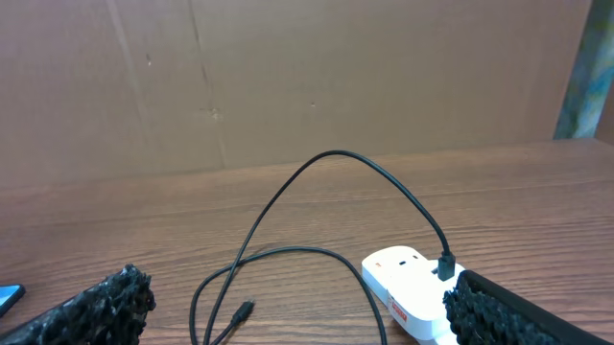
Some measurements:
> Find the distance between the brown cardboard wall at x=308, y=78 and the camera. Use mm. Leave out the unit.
577
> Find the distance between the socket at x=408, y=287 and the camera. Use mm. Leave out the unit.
255
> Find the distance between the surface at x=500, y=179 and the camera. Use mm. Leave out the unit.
502
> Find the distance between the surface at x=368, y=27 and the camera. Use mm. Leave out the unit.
540
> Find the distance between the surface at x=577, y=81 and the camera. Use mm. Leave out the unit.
577
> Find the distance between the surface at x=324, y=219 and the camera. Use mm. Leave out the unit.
446
